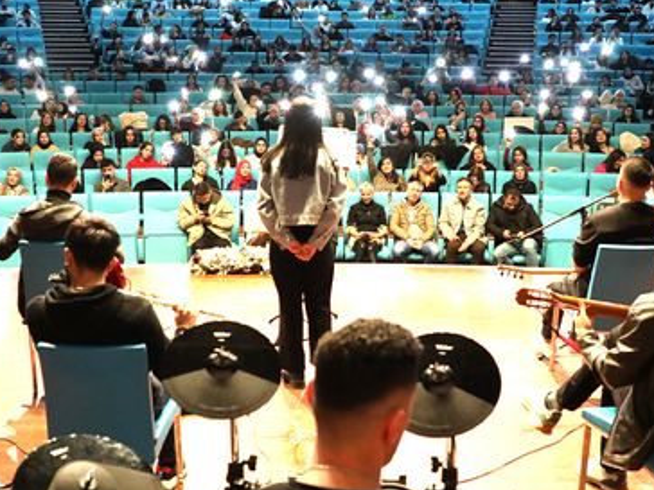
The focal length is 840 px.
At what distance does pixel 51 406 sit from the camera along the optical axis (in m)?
2.63

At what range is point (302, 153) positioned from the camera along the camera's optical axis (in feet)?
12.1

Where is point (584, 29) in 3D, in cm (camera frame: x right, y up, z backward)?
(455, 381, -1514)

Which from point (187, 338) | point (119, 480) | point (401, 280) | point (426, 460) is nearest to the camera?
point (119, 480)

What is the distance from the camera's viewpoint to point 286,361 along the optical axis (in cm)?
406

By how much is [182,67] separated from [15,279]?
7.15 metres

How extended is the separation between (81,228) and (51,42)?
46.4ft

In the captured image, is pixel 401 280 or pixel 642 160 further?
pixel 401 280

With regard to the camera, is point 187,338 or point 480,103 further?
point 480,103

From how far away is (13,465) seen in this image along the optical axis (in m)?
3.35

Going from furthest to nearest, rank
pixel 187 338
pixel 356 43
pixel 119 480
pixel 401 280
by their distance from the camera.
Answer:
pixel 356 43 > pixel 401 280 > pixel 187 338 > pixel 119 480

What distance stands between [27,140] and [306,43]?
5.95 metres

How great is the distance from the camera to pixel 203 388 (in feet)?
7.65

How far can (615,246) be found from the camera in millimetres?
3920

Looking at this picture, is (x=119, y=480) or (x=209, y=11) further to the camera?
(x=209, y=11)

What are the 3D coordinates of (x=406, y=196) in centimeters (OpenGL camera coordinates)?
(68, 41, -722)

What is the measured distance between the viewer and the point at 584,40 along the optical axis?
1456cm

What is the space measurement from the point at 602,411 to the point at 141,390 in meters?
1.63

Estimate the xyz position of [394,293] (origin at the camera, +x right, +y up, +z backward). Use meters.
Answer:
(0.47, -0.34, -5.89)

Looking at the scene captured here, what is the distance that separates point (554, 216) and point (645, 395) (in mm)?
4878

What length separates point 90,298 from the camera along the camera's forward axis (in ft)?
8.46

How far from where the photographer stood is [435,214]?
735cm

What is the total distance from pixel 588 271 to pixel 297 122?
164 cm
